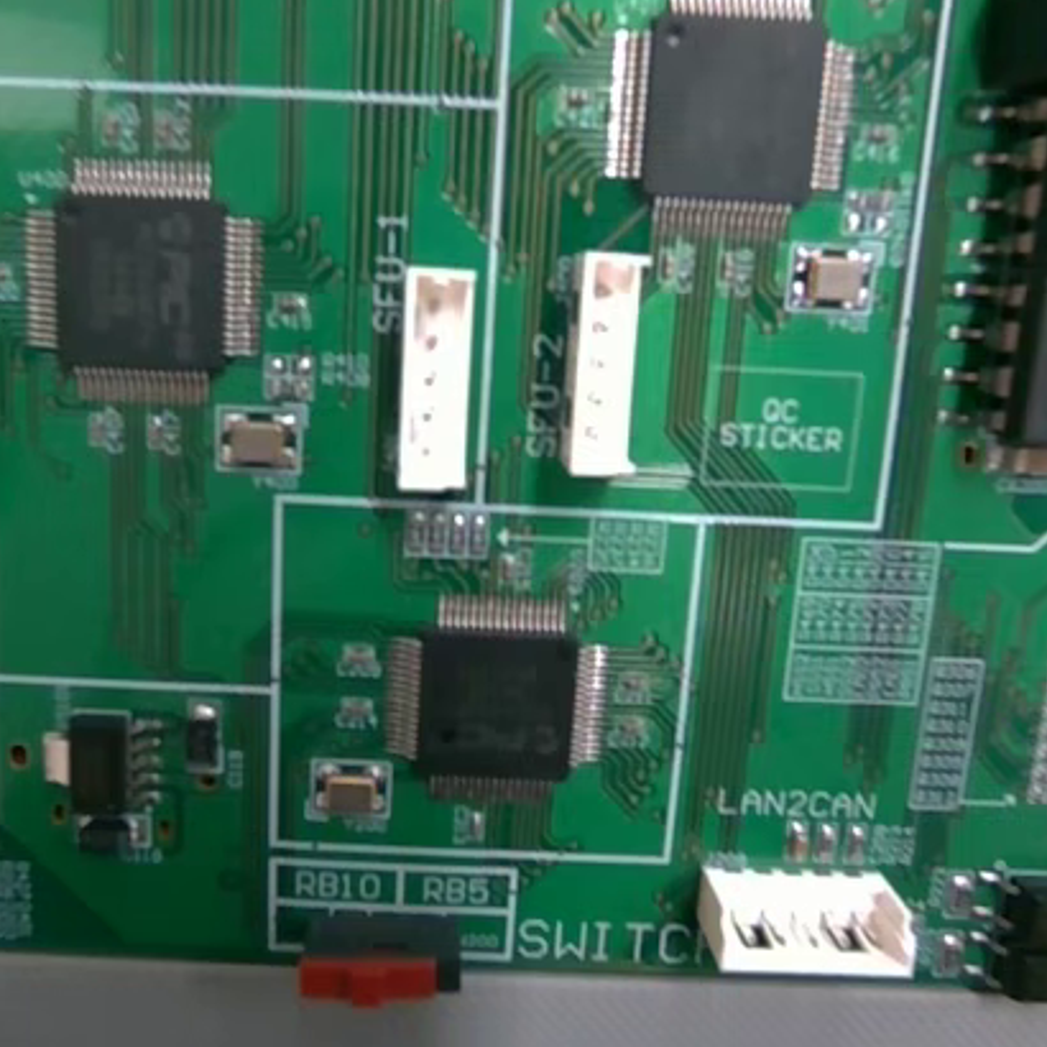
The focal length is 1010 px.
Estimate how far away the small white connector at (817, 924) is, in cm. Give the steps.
Real size ≈ 1.3 cm
Opposite edges: (700, 920), (912, 928)
Size in the image = √((912 − 700)² + (928 − 920)²) = 212 px
Distance from the camera = focal length × real size ÷ size in the image = 1010 × 1.3 ÷ 212 = 6.2 cm
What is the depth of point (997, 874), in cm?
6.7
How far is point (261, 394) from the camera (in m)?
0.061
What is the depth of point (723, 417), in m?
0.061
